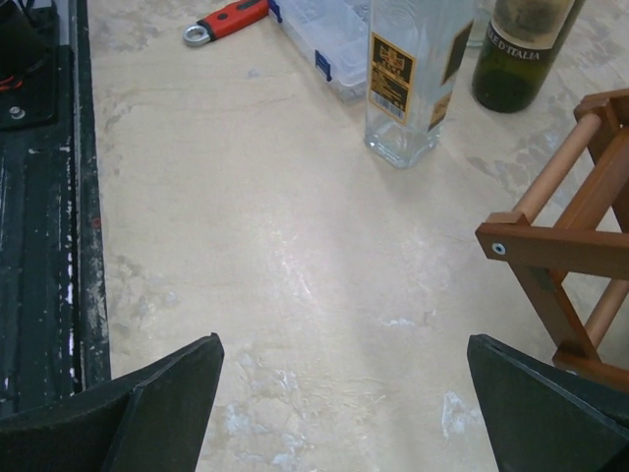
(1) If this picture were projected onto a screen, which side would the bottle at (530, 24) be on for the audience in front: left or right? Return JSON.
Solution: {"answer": "right"}
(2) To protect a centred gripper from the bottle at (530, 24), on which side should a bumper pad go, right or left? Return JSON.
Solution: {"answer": "right"}
